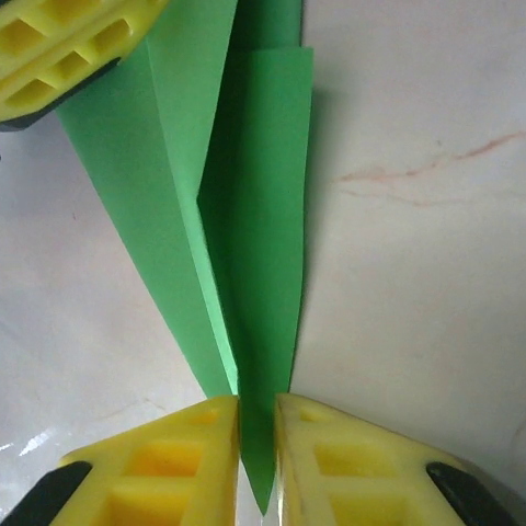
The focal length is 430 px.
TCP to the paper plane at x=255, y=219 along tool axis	1.3 centimeters
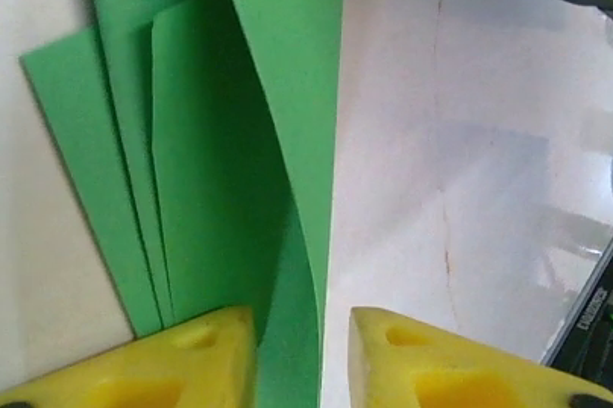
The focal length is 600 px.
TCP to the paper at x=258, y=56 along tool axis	0.6 centimeters
